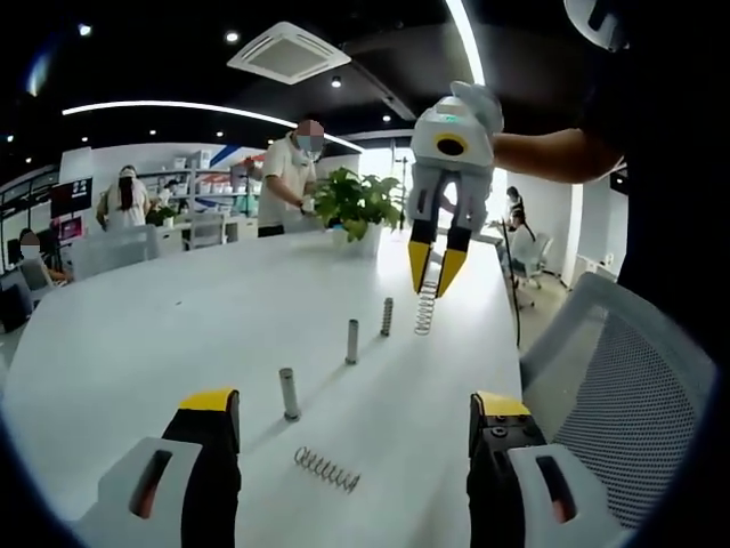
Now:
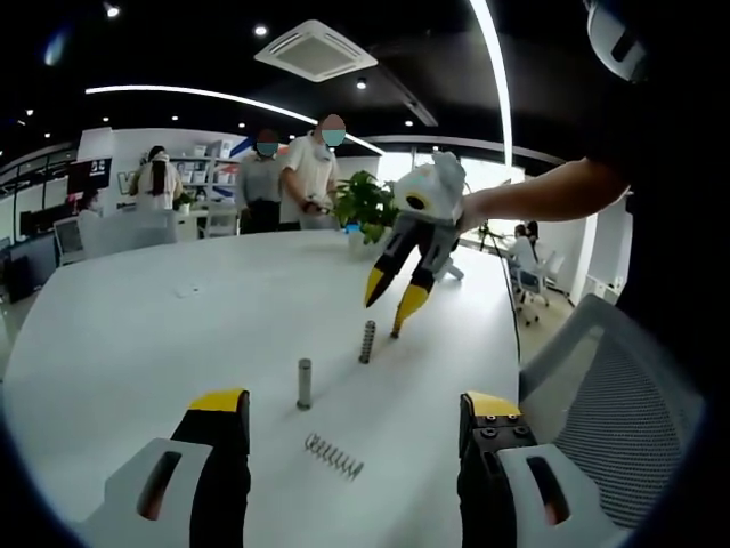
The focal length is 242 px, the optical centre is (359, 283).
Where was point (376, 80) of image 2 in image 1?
[351, 77]
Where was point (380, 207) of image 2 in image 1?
[361, 203]
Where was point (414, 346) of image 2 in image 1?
[407, 342]
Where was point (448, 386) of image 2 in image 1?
[446, 382]
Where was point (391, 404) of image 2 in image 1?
[385, 408]
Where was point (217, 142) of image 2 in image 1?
[196, 153]
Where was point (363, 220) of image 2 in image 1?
[345, 218]
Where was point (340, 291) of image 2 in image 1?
[326, 292]
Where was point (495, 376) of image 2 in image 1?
[495, 366]
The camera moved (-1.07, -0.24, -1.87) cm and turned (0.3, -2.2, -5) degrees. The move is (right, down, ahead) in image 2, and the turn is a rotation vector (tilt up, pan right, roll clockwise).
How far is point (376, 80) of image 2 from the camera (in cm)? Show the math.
Same point in image 1: (351, 77)
Lens distortion: too large to triangulate
Depth: about 266.0 cm
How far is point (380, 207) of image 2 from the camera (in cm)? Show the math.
Same point in image 1: (361, 203)
Lens distortion: small
Without the rotation = (361, 203) rotated by (-0.3, 2.2, 5) degrees = (377, 205)
Shift in x = 377 - 380 = -3 px, too small to triangulate
Depth: about 82.3 cm
